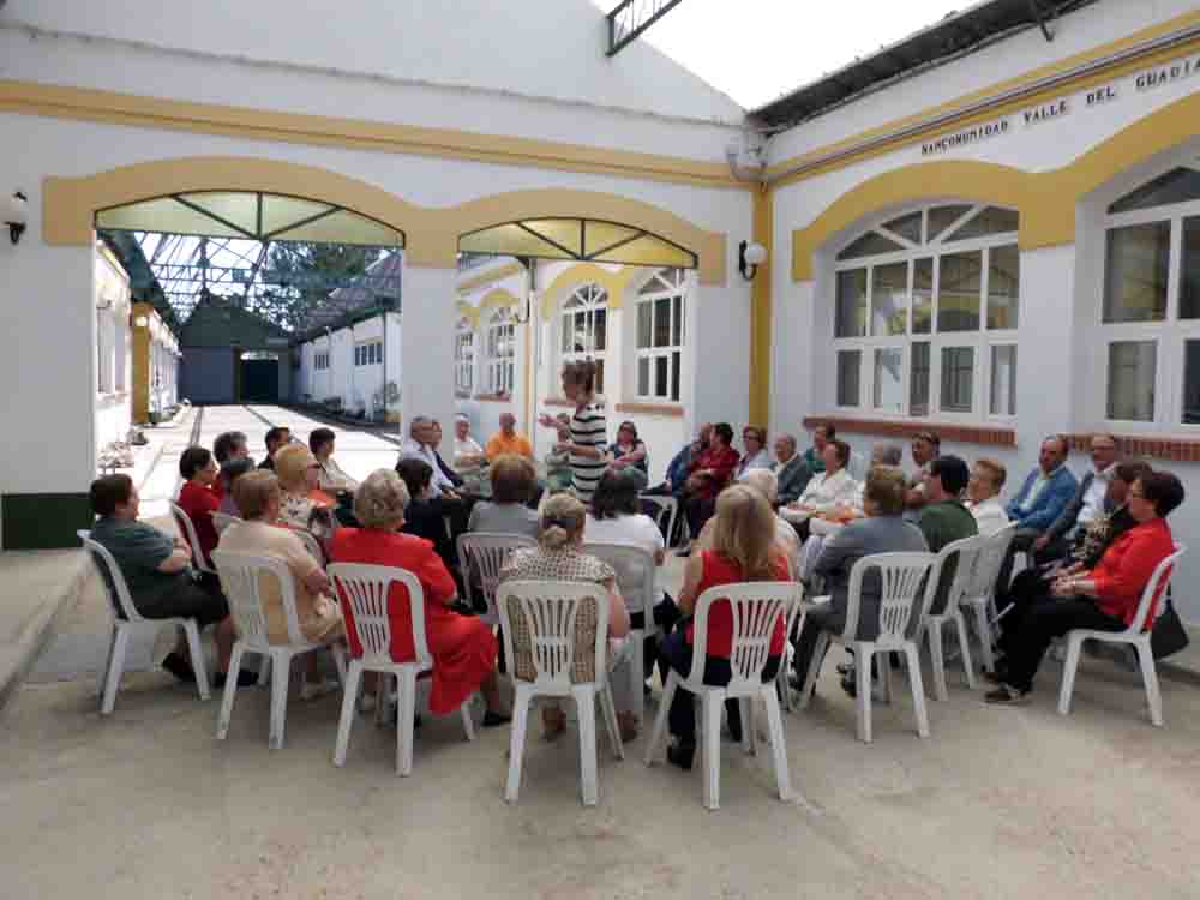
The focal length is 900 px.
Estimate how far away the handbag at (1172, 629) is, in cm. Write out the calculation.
Edge pixels: (1169, 597), (1169, 657)
True size ≈ 29.4 cm
Size in the image = 657 - 597 = 60 px
Distance = focal length * true size / size in the image = 900 * 29.4 / 60 = 441.0 cm
